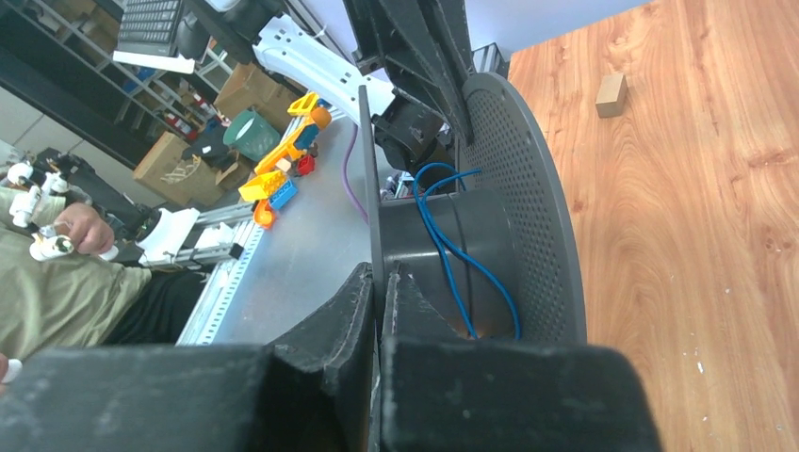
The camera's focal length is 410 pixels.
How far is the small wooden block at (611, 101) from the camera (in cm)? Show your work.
Real size ~ 5.7 cm
Opposite edges: (611, 73), (611, 117)
Apparent size = 117 - 73 = 44 px
Depth = focal length * real size / apparent size = 410 * 5.7 / 44 = 53.1 cm
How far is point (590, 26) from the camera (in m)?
0.62
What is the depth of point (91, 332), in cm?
98.7
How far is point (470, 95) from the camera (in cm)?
22.0
